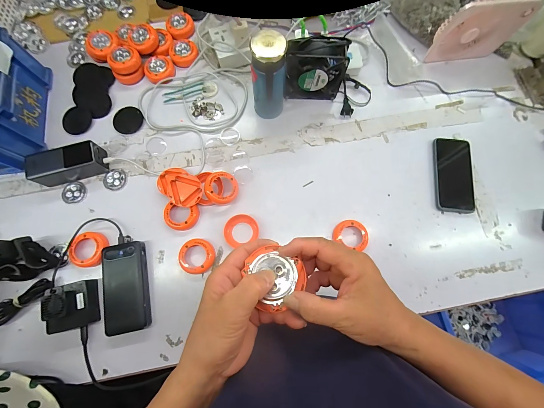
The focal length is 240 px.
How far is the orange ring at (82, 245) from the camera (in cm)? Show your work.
Edges: (70, 245), (109, 245)
Actual size across the line of sight ≈ 7.5 cm
Size in pixels = 109 - 70 = 39 px
Distance = focal length * actual size / size in pixels = 240 * 7.5 / 39 = 46.2 cm
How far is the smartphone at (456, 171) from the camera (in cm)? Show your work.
Edges: (452, 138), (457, 212)
Actual size across the line of sight ≈ 15.6 cm
Size in pixels = sqrt((457 - 452)^2 + (212 - 138)^2) = 74 px
Distance = focal length * actual size / size in pixels = 240 * 15.6 / 74 = 50.6 cm
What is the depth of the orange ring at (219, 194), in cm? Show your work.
Edges: (203, 188), (238, 188)
Actual size across the line of sight ≈ 7.1 cm
Size in pixels = 238 - 203 = 35 px
Distance = focal length * actual size / size in pixels = 240 * 7.1 / 35 = 48.7 cm
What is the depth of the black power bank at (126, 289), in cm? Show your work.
Edges: (123, 243), (129, 332)
Actual size across the line of sight ≈ 16.8 cm
Size in pixels = sqrt((129 - 123)^2 + (332 - 243)^2) = 89 px
Distance = focal length * actual size / size in pixels = 240 * 16.8 / 89 = 45.3 cm
